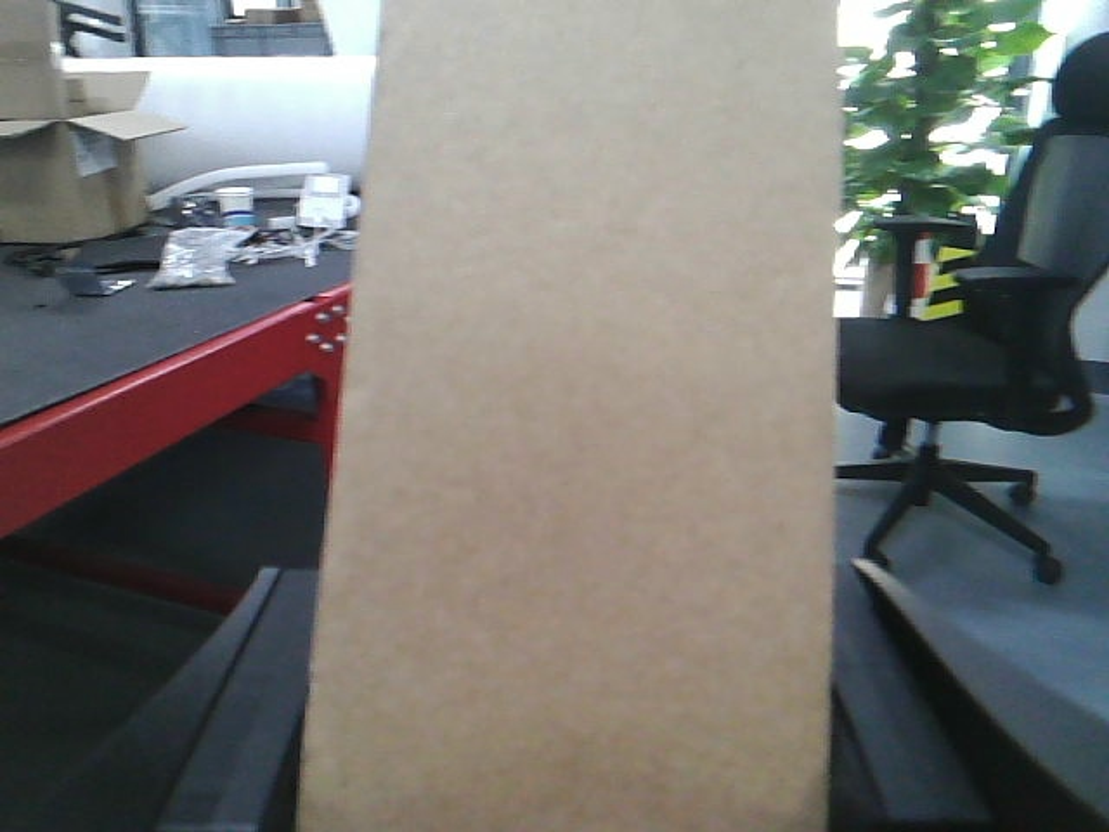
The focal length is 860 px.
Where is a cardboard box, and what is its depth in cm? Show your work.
Pixel: (572, 418)
Edges: (342, 411), (832, 420)
Span in the image = sqrt((832 - 342)**2 + (420 - 411)**2) = 490 px
Real span ~ 4.7 cm
Distance = focal length * real span / span in the image = 860 * 4.7 / 490 = 8.2 cm
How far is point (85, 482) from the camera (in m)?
0.931
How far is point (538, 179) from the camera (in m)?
0.083
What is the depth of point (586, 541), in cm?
8.1
